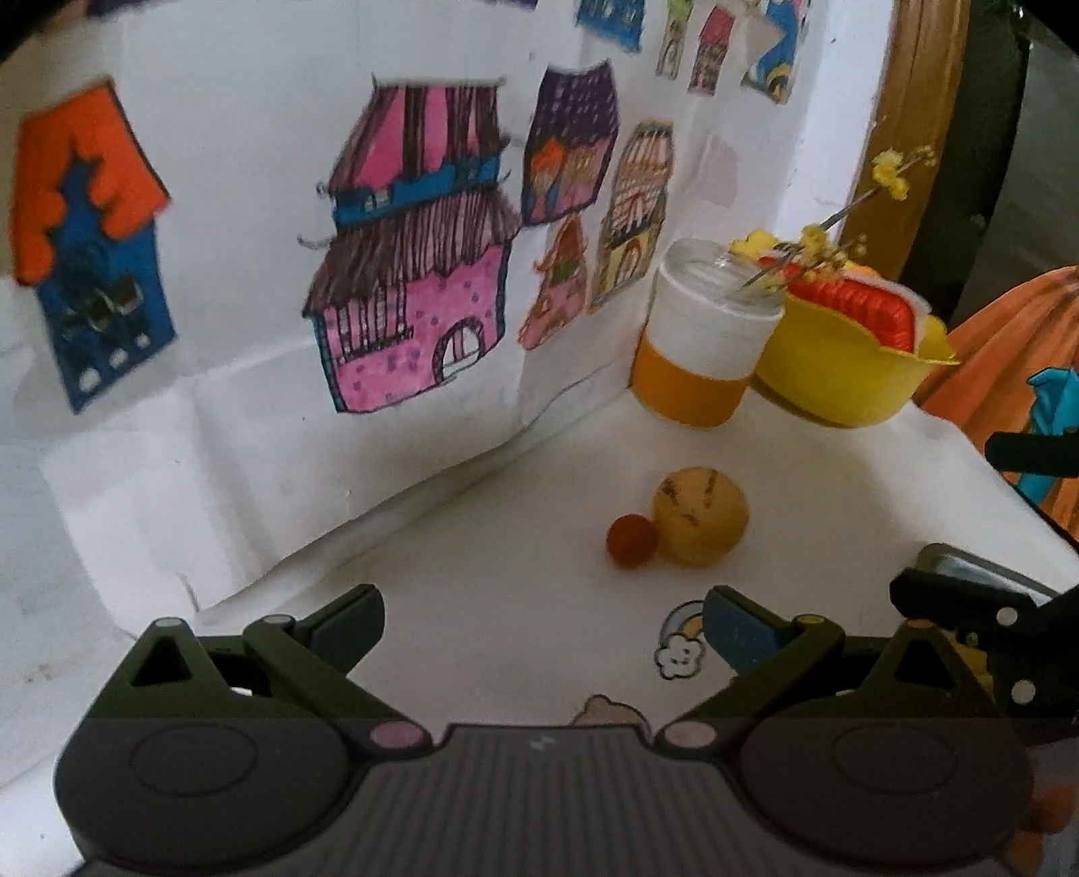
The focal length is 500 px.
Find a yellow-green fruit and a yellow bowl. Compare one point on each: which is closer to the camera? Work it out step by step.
Yellow-green fruit: at (698, 510), depth ≈ 21.7 cm
Yellow bowl: at (822, 360), depth ≈ 30.8 cm
Compare the depths: 21.7 < 30.8
Closer to the camera: yellow-green fruit
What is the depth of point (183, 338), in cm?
10.5
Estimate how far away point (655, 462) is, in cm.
29.4
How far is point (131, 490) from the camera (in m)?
0.109
